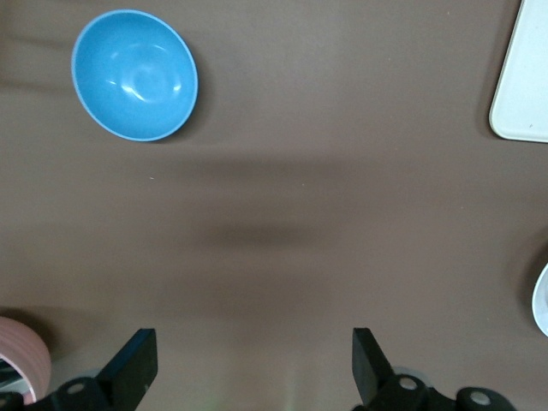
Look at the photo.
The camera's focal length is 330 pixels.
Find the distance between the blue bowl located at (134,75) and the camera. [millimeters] Around 396 mm.
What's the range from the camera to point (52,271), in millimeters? 488 mm.
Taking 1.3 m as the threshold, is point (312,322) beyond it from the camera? no
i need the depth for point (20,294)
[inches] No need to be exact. 20 in, roughly.
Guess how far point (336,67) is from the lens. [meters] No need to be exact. It's about 0.41 m away.
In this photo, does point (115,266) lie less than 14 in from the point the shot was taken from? no
